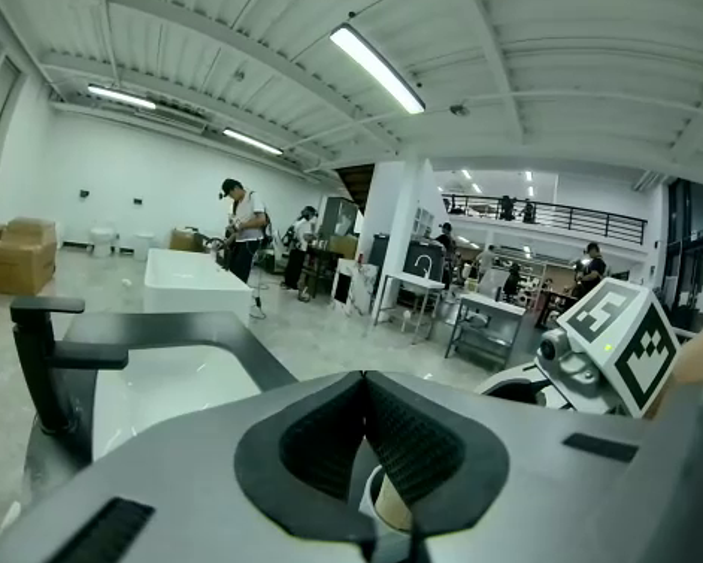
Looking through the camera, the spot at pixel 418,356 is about 2.7 m away.
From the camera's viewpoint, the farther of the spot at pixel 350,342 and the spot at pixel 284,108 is the spot at pixel 284,108.
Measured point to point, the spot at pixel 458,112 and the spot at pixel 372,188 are 2.4 m apart.
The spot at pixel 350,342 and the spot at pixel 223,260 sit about 1.7 m from each other.
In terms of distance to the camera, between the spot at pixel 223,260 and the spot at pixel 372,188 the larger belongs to the spot at pixel 372,188.
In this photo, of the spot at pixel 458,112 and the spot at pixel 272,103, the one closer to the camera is the spot at pixel 458,112.
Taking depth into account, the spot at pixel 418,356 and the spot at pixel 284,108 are 4.3 m apart.
